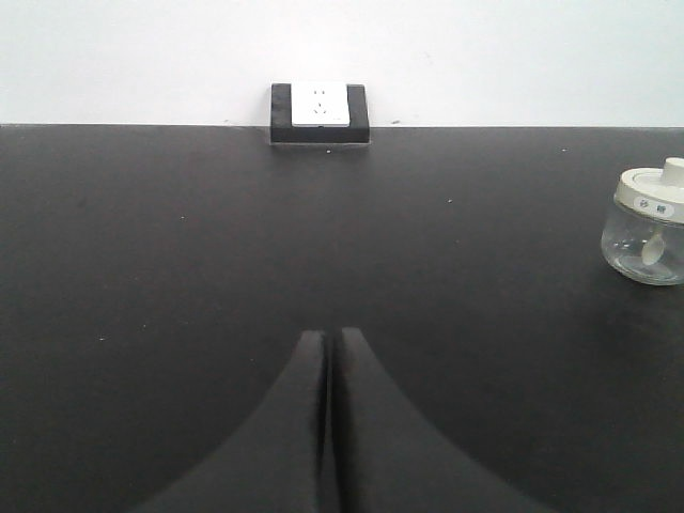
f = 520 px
To center the gripper on the jar, go left or right?
=> Horizontally, the jar is offset from the gripper to the right.
How far should I advance the hand so its fingertips are level with the jar? (in centimetres)
=> Ignoring sideways offset, the jar is ahead of the fingertips along the approach axis by 28.7cm.
